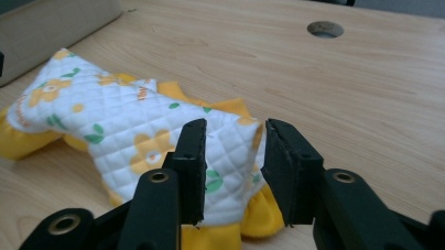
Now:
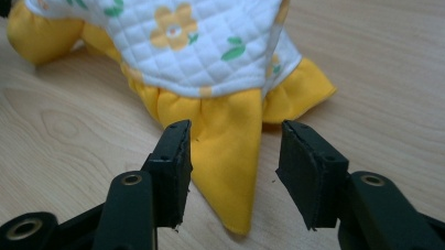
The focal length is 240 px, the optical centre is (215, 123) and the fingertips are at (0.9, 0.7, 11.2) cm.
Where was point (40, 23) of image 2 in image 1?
[20, 137]
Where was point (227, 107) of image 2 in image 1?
[208, 236]
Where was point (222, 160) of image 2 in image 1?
out of view
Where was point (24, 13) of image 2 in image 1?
[5, 127]
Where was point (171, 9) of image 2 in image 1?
[150, 135]
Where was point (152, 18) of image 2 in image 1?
[132, 144]
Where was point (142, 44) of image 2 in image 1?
[122, 170]
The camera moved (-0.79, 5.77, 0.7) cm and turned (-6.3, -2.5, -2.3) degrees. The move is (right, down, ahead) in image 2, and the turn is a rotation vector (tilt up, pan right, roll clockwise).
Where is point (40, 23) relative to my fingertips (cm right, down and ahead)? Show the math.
Match in image 1: (20, 137)
Lens distortion: small
With the camera's turn undone = (20, 137) rotated by (6.3, 2.5, 2.3) degrees = (37, 103)
Shift in y = 103 - 23 = 80 px
Pixels from centre = 103 - 123 = -20 px
Depth = (focal length * move down - pixels from centre * move ahead) / shift = (240 * 5.77 - (-20) * 0.7) / 80 = (1384.8 - (-14)) / 80 = 1398.8 / 80 = 17.5 cm
Right of the camera = (x - centre x) * depth / focal length = (40 - 215) * 17.5 / 240 = -12.8 cm
Down from the camera = (y - centre y) * depth / focal length = (23 - 123) * 17.5 / 240 = -7.3 cm
Offset = (right, down, depth) - fingertips = (-12.8, -7.3, 17.5) - (0.9, 0.7, 11.2) = (-13.7, -8.0, 6.3) cm
Would the fingertips close on that exact spot? no
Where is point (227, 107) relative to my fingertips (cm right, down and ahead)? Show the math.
Match in image 1: (208, 236)
Lens distortion: small
With the camera's turn undone = (208, 236) rotated by (6.3, 2.5, 2.3) degrees = (215, 205)
Shift in y = 205 - 107 = 98 px
Pixels from centre = 205 - 123 = 82 px
Depth = (focal length * move down - pixels from centre * move ahead) / shift = (240 * 5.77 - 82 * 0.7) / 98 = (1384.8 - 57.4) / 98 = 1327.4 / 98 = 13.5 cm
Right of the camera = (x - centre x) * depth / focal length = (227 - 215) * 13.5 / 240 = 0.7 cm
Down from the camera = (y - centre y) * depth / focal length = (107 - 123) * 13.5 / 240 = -0.9 cm
Offset = (right, down, depth) - fingertips = (0.7, -0.9, 13.5) - (0.9, 0.7, 11.2) = (-0.2, -1.6, 2.3) cm
Would the fingertips close on that exact spot? no
